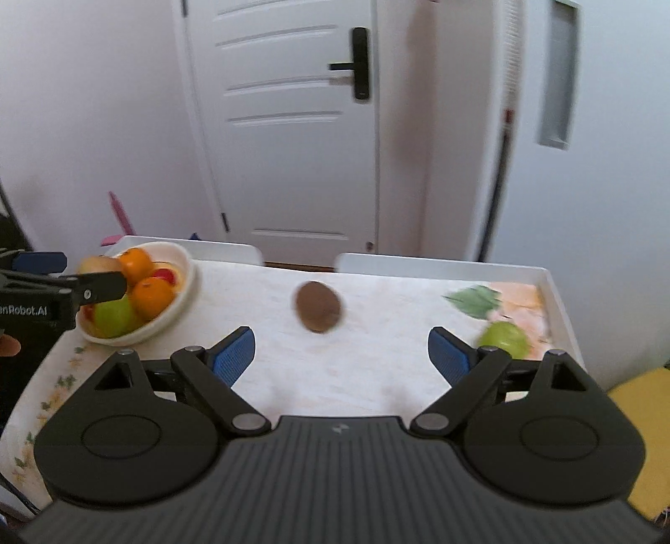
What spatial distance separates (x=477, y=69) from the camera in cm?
33.8

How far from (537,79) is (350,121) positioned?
2.962 feet

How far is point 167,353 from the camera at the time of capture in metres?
0.31

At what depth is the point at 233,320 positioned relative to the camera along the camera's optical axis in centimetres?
35.1

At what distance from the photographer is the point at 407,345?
12.37 inches

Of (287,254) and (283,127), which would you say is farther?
(287,254)

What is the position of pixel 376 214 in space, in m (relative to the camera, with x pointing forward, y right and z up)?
(1.323, 0.162, 0.197)

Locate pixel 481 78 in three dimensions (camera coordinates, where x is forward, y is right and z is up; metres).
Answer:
(0.322, 0.184, 0.234)

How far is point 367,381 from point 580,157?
0.38m

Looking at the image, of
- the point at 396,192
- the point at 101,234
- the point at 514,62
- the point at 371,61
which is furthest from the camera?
the point at 396,192

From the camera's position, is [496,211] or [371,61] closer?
[496,211]

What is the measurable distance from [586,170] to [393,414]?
38.9cm

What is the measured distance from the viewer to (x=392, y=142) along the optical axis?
1.11 meters

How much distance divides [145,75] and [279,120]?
0.58 meters

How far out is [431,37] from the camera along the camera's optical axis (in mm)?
829

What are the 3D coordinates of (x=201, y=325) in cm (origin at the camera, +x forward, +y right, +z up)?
(34.6, -16.5, -7.8)

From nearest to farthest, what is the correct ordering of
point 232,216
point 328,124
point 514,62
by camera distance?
point 514,62, point 328,124, point 232,216

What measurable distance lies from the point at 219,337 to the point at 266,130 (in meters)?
1.05

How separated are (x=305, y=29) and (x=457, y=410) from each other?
1206mm

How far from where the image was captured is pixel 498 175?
0.36m

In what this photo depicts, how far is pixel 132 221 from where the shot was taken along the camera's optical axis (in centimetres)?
95.1

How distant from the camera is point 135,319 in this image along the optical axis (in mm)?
309
